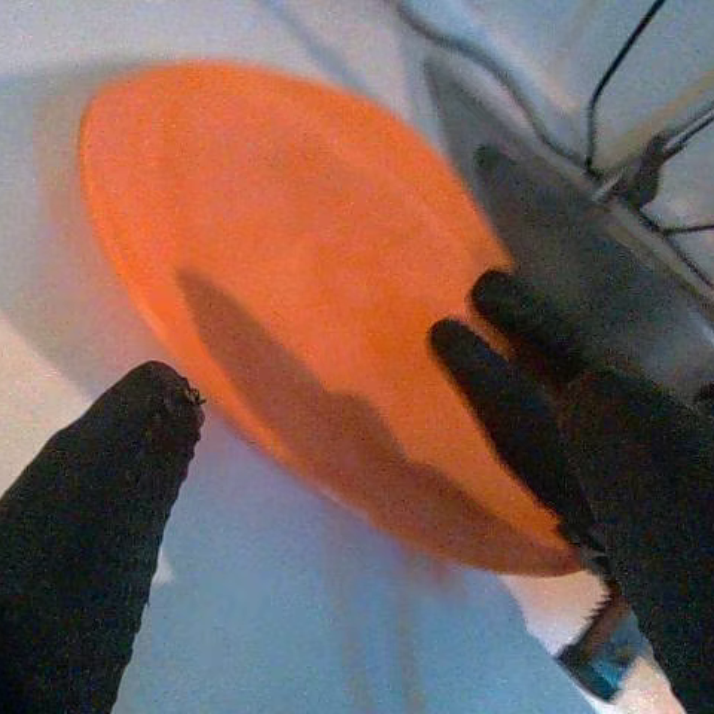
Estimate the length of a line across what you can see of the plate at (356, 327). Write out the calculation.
Real size ≈ 21.1 cm
Opposite edges: (172, 66), (530, 575)
Size in the image = sqrt((530 - 172)^2 + (575 - 66)^2) = 622 px
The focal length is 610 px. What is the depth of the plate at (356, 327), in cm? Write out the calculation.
Depth = focal length * real size / size in the image = 610 * 21.1 / 622 = 20.7 cm
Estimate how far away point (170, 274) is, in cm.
17.0
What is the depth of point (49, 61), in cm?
19.7
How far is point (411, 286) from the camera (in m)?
0.265
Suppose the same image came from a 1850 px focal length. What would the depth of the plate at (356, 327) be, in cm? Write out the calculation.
Depth = focal length * real size / size in the image = 1850 * 21.1 / 622 = 62.8 cm
